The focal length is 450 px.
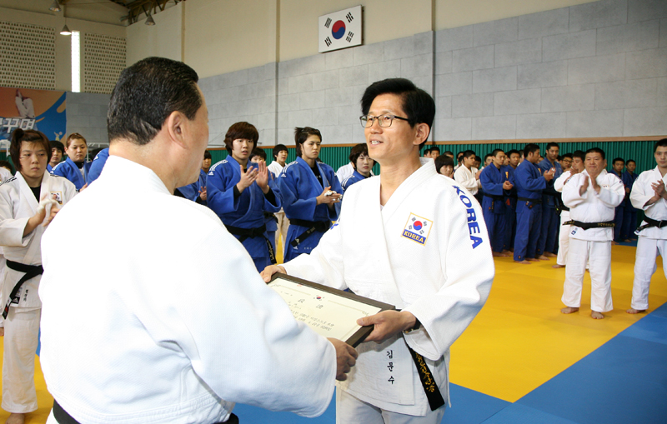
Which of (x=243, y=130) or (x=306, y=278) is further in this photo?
(x=243, y=130)

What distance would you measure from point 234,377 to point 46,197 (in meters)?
2.76

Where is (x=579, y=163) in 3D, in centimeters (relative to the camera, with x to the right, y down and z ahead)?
(385, -76, 701)

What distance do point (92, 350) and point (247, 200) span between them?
327cm

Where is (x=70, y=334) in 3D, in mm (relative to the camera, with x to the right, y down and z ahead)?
(-519, 242, 881)

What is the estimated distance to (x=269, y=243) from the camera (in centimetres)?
416

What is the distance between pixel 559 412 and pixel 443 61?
9289mm

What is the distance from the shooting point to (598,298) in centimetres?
493

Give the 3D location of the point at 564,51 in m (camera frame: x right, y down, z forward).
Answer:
(4.75, -3.30, 9.16)

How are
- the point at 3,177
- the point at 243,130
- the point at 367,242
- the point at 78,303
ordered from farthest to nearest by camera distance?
the point at 3,177, the point at 243,130, the point at 367,242, the point at 78,303

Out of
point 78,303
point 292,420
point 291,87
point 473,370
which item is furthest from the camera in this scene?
point 291,87

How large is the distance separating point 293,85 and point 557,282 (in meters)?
9.84

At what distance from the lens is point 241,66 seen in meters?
15.2

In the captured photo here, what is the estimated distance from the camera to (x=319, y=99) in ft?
43.0

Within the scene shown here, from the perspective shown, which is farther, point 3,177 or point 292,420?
point 3,177

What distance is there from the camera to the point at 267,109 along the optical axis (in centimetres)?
1442

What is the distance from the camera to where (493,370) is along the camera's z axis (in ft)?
11.8

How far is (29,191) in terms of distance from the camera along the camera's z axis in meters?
2.94

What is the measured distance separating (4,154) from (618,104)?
63.3 ft

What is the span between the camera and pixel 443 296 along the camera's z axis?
1.50 m

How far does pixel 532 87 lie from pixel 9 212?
9642 millimetres

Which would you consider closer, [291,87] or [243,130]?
[243,130]

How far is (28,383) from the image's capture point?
113 inches
